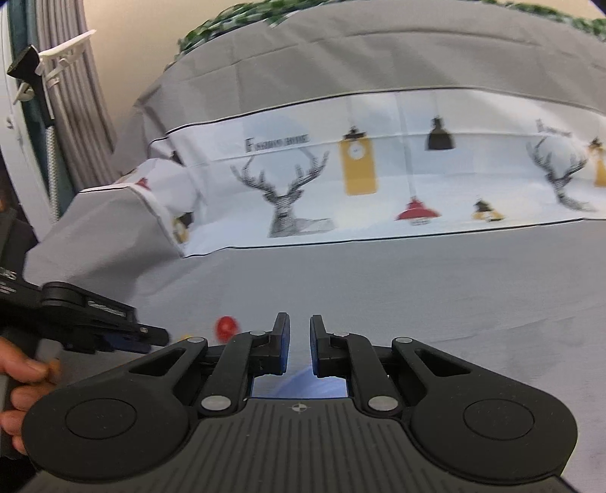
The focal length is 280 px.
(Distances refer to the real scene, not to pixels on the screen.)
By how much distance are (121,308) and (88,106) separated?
3.082 ft

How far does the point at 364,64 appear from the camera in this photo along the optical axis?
1.436 ft

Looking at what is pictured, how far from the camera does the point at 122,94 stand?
72.8 cm

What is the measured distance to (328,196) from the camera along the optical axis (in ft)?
1.757

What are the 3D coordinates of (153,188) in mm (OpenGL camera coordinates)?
(-273, 123, -470)

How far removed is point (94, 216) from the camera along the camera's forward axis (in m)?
0.362

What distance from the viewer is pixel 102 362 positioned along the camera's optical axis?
12.47 inches

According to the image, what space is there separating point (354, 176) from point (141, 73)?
78.7 centimetres

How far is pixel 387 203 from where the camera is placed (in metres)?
0.503

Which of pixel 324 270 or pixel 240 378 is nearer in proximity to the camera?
pixel 240 378

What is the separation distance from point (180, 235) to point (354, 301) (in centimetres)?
36.5

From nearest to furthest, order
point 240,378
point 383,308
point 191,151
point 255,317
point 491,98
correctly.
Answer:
point 240,378
point 383,308
point 255,317
point 491,98
point 191,151

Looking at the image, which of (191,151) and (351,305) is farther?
(191,151)

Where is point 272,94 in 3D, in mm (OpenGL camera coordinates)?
(-56, 320, -502)

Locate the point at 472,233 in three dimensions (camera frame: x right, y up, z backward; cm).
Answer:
(28.3, 3.5, -40.2)

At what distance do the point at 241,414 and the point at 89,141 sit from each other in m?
1.045

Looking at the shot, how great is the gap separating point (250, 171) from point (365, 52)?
13.14 inches

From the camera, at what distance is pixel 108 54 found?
0.645 meters

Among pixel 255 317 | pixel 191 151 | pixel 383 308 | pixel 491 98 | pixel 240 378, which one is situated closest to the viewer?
pixel 240 378

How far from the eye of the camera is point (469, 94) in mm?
401

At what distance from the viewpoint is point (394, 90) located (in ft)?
1.456

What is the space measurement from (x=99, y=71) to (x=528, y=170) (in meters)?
1.331

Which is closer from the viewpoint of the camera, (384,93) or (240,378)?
(240,378)
